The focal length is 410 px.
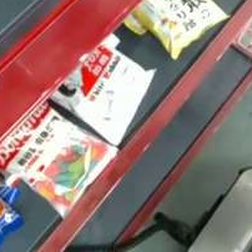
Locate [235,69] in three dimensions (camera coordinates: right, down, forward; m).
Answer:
(0.306, -0.159, 1.137)

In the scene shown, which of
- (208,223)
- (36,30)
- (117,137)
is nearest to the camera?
(36,30)

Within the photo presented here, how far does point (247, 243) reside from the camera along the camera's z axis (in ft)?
2.862

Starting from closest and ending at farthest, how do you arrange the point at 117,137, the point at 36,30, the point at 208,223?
1. the point at 36,30
2. the point at 117,137
3. the point at 208,223

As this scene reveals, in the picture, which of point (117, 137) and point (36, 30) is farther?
point (117, 137)

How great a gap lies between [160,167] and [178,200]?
0.128 meters

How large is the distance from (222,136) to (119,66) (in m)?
0.623

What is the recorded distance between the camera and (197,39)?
692mm

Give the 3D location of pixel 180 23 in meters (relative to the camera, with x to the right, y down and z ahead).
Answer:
(0.091, -0.173, 0.677)

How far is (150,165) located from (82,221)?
43.8 cm

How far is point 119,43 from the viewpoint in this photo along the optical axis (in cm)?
68.7

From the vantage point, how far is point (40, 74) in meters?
0.233

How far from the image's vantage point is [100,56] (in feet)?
2.092

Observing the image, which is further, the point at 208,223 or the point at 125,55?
the point at 208,223

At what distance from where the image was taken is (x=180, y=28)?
675 millimetres

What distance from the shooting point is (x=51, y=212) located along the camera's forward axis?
0.593m

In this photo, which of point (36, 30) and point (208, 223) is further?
point (208, 223)

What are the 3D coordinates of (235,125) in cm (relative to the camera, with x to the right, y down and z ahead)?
(31.8, -0.2, 119.2)

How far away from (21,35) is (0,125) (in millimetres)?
52

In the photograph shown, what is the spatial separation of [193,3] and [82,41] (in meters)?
0.498

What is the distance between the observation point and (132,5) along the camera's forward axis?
262 mm

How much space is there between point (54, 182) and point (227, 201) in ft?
1.474

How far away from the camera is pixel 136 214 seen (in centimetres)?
100.7
